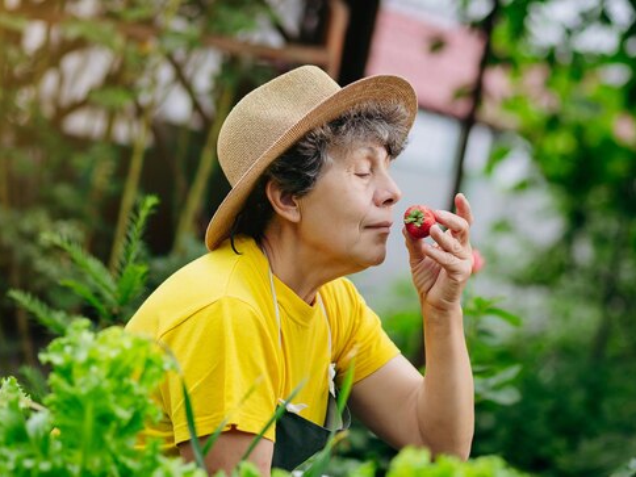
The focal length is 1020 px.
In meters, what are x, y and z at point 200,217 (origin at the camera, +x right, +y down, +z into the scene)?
(-0.55, -0.10, 4.81)

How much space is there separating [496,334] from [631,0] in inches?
65.8

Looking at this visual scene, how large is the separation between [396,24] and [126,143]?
884cm

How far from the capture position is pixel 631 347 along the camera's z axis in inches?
284

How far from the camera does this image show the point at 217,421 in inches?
62.5

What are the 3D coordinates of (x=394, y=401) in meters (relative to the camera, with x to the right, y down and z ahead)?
(0.16, 0.33, 2.06)

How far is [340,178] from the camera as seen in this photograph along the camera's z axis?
73.9 inches

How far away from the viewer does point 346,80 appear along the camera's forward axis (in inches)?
175

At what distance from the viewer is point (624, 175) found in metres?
6.87

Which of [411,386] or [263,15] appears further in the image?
[263,15]

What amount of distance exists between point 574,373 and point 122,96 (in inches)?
137

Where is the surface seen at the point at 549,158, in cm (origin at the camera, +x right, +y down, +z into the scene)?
(158, -55, 689)

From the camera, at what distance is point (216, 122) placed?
460 cm

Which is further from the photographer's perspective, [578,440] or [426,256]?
[578,440]

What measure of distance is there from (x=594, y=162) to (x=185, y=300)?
5500mm

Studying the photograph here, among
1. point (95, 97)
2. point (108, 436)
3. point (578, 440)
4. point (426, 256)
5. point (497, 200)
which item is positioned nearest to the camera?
point (108, 436)

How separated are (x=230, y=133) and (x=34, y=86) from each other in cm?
302

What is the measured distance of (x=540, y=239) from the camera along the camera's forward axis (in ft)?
30.5

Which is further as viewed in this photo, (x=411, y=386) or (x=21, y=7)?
(x=21, y=7)

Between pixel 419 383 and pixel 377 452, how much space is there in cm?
176

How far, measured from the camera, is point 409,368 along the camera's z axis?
6.92 ft

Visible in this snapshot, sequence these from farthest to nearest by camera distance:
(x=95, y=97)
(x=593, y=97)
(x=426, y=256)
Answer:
(x=593, y=97) > (x=95, y=97) > (x=426, y=256)

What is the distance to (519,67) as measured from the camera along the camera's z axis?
575 cm
